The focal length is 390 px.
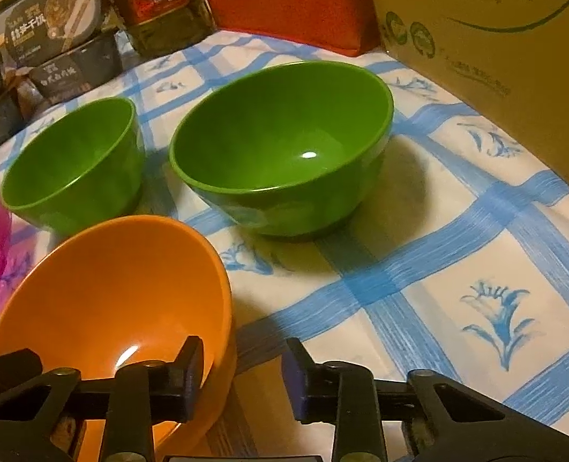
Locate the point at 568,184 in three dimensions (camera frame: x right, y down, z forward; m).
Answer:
(0.224, -0.039, 0.255)

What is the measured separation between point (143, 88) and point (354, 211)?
42.0cm

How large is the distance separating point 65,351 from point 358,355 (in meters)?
0.165

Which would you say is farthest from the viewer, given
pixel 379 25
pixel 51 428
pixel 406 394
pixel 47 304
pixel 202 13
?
pixel 202 13

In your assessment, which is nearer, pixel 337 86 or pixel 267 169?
pixel 337 86

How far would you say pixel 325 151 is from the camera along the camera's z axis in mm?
313

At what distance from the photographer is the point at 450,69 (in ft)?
1.130

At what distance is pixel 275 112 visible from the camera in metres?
0.315

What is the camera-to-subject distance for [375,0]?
1.323 feet

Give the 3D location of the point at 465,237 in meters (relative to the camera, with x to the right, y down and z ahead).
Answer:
(0.121, 0.003, 0.248)

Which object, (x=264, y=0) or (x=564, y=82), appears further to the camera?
(x=264, y=0)

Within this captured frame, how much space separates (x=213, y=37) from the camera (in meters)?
0.630

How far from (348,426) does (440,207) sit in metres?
0.229

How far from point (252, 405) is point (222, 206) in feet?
0.376

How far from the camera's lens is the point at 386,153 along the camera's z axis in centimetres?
31.4

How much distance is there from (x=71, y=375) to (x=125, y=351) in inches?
5.40

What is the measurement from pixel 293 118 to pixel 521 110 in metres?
0.190

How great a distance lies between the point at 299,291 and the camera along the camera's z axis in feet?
0.830

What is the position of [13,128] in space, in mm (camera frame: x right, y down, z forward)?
(-495, -199, 603)

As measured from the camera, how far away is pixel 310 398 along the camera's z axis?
0.091m

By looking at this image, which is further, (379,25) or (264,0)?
(264,0)

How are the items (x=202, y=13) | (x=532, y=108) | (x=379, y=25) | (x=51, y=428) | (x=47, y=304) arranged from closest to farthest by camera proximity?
(x=51, y=428) → (x=47, y=304) → (x=532, y=108) → (x=379, y=25) → (x=202, y=13)

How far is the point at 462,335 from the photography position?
206mm
